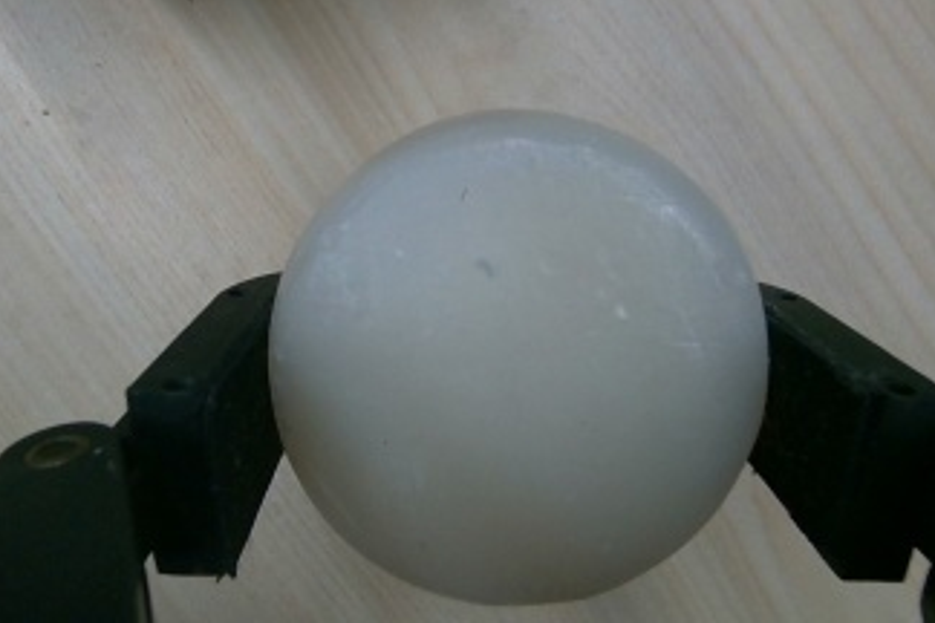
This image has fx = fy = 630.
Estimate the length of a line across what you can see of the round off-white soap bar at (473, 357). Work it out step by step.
Real span ≈ 6.3 cm
Edges: (272, 357), (766, 357)
Span in pixels = 766 − 272 = 494 px
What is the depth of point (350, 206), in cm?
7.6
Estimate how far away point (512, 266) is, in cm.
7.2
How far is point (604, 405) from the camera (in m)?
0.073
